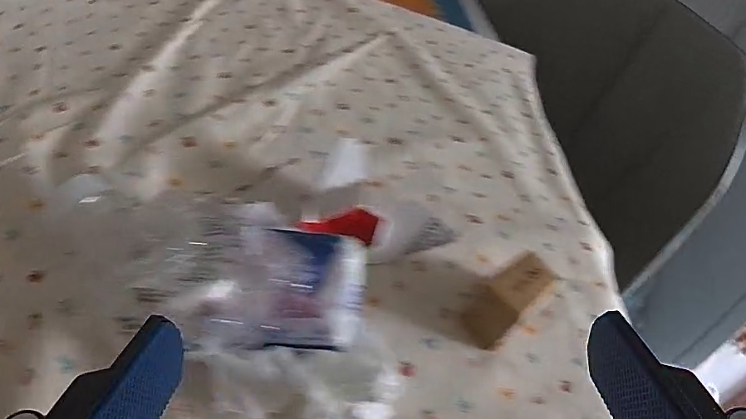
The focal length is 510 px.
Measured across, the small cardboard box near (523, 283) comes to 25 millimeters.
